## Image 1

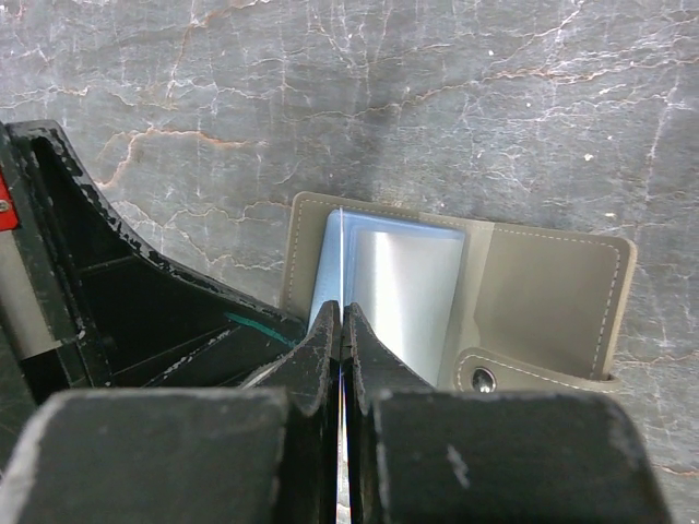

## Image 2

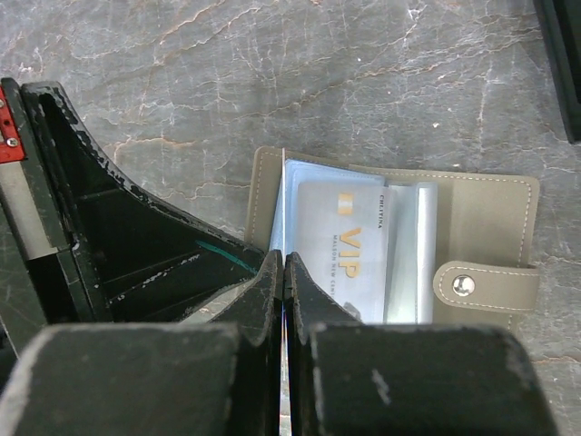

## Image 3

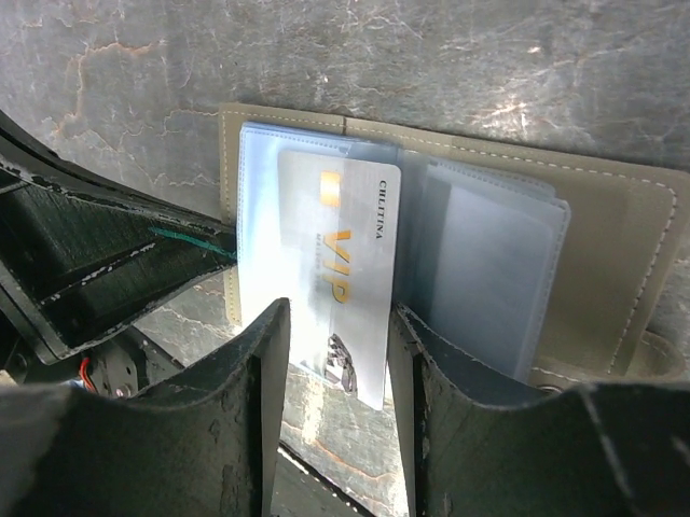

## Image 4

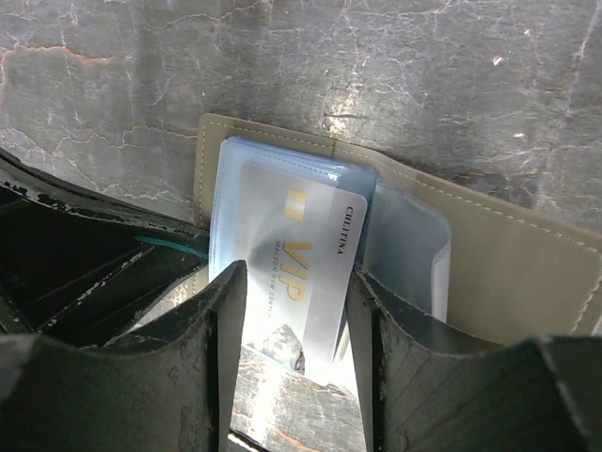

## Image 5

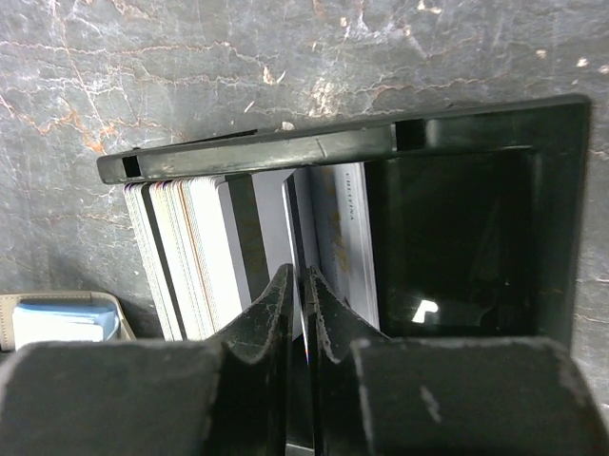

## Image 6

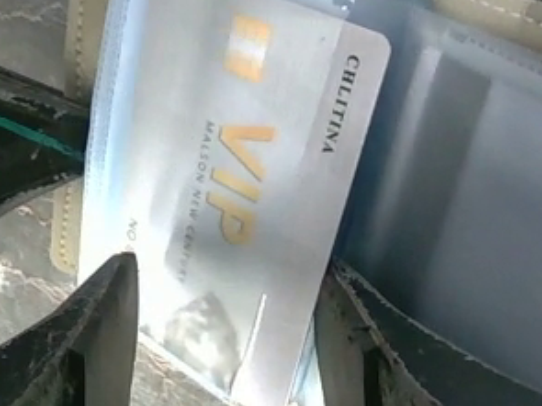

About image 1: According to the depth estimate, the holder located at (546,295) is 149mm from the camera.
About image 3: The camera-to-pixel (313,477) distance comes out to 217mm.
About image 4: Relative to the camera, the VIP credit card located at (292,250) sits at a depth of 145mm.
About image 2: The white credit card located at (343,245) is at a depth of 169mm.
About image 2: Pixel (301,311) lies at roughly 87mm from the camera.
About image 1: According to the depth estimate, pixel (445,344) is 195mm from the camera.
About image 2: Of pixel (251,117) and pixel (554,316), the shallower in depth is pixel (554,316).
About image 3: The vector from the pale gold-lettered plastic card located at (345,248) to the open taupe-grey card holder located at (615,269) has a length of 79mm.
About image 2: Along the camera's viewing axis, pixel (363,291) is 173mm out.
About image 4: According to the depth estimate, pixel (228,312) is 111mm from the camera.
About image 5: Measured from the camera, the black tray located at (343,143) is 93mm away.
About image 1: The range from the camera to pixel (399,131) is 206mm.
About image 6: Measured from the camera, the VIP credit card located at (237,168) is 143mm away.
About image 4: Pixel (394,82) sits 135mm from the camera.
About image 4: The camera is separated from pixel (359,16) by 133mm.
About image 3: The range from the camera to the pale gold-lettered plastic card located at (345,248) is 143mm.
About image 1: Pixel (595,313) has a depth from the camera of 132mm.
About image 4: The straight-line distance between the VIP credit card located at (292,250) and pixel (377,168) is 47mm.
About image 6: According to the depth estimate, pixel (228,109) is 140mm from the camera.
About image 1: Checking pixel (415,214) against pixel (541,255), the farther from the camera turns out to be pixel (415,214).
